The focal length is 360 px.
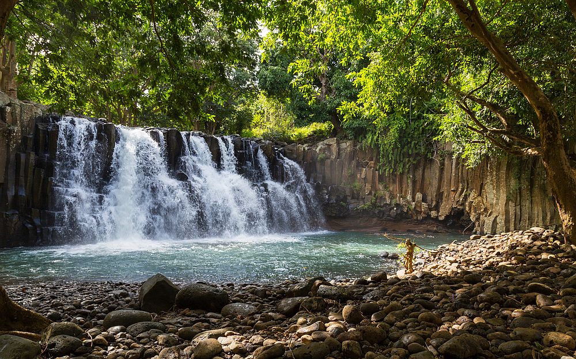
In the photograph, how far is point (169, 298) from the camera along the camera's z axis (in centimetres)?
470

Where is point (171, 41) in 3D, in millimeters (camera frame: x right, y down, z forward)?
(-1898, -2254, 5809)

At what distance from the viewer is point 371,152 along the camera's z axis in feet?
67.2

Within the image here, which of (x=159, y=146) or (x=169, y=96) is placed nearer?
(x=169, y=96)

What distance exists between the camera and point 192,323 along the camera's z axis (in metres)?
3.93

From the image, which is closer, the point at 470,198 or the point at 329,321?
the point at 329,321

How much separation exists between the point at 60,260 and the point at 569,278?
1083cm

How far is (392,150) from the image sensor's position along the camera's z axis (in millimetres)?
19234

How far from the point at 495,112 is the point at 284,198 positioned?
11824mm

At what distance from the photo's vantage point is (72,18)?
5.92 m

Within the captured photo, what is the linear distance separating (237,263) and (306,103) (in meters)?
15.5

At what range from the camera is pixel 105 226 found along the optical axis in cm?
1355

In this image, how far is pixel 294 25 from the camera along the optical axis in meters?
6.01

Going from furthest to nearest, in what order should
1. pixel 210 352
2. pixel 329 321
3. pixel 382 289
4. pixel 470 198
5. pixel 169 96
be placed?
1. pixel 470 198
2. pixel 169 96
3. pixel 382 289
4. pixel 329 321
5. pixel 210 352

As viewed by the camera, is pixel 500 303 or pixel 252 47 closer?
pixel 500 303

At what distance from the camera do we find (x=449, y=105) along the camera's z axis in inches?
452

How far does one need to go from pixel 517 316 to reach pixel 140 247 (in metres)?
11.3

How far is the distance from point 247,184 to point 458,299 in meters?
14.8

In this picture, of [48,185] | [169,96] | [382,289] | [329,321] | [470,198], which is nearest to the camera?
[329,321]

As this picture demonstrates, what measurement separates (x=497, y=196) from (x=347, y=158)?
332 inches

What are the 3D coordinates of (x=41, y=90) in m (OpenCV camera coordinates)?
(-11.07, -3.99, 16.02)

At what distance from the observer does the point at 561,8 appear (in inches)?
287

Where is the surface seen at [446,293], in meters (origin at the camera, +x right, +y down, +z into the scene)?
(1.90, 1.37, 4.30)
